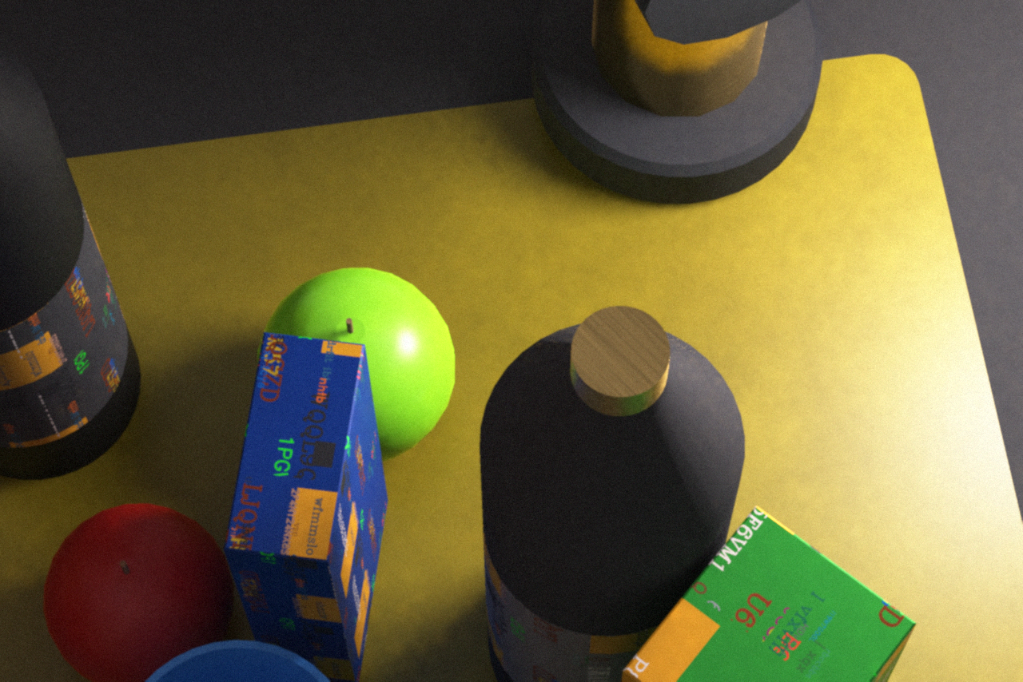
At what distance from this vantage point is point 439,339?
104.5 centimetres

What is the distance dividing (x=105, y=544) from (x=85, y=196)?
20.1 centimetres

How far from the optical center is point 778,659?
2.738 ft

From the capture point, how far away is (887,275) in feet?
3.673

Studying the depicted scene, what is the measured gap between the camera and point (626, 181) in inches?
44.02

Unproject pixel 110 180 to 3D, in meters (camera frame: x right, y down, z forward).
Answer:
(-0.180, -0.072, 1.139)

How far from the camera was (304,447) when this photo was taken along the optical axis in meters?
0.905

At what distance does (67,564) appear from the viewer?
1.004 meters

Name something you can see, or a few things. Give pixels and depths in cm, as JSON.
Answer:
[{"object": "bottle", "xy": [601, 493], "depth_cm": 80.4}]

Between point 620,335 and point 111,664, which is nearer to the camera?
point 620,335

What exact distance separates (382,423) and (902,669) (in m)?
0.238

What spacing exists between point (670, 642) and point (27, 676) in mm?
333

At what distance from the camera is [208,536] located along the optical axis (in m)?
1.023

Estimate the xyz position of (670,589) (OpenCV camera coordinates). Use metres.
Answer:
(0.054, 0.084, 0.863)

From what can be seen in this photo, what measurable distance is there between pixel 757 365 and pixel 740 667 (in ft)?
0.945

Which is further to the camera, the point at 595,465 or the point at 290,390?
the point at 290,390

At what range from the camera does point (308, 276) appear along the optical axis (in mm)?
1120

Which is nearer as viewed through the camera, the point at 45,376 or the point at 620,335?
the point at 620,335
